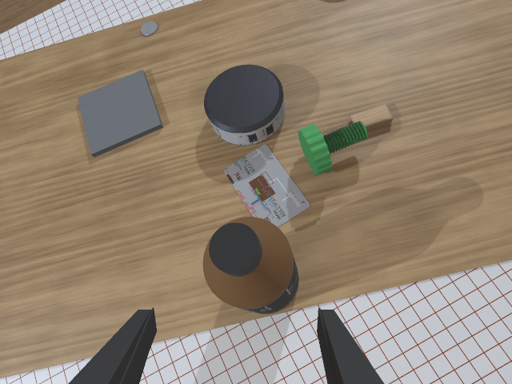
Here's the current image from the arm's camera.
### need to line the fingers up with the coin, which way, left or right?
left

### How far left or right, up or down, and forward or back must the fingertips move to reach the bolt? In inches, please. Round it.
right 3; up 1; forward 9

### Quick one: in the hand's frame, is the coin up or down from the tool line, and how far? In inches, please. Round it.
up 5

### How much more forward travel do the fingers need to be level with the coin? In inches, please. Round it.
16

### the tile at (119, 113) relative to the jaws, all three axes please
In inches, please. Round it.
left 6; up 1; forward 12

